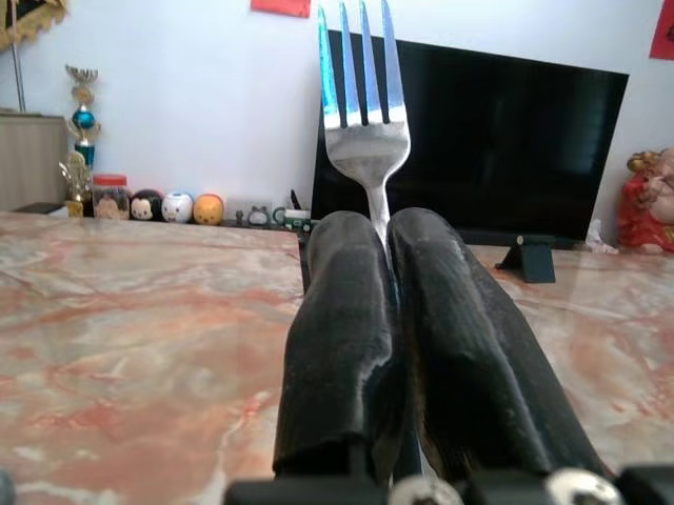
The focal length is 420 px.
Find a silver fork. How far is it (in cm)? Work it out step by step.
Position in the image: (369, 153)
Edges: (324, 129), (406, 118)
Span in the image = √((406 − 324)² + (129 − 118)²) = 83 px
Real span ≈ 2.4 cm
Depth = focal length × real span / span in the image = 420 × 2.4 / 83 = 12.1 cm
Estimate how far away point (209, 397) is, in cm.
35.7
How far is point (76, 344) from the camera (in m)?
0.411
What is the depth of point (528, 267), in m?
0.742
